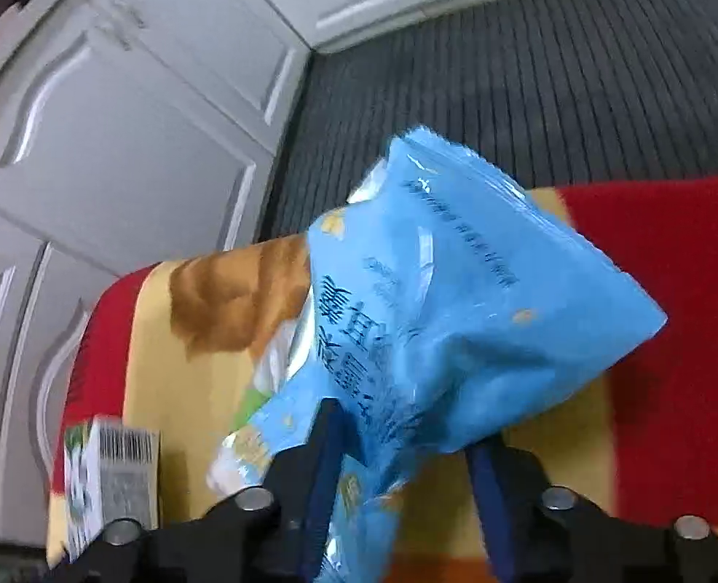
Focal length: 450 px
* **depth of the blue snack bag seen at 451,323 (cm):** 9.0
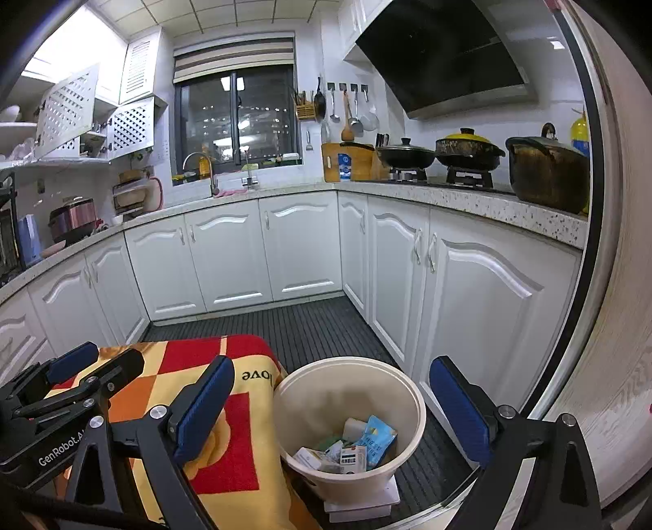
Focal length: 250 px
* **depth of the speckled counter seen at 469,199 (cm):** 43.6
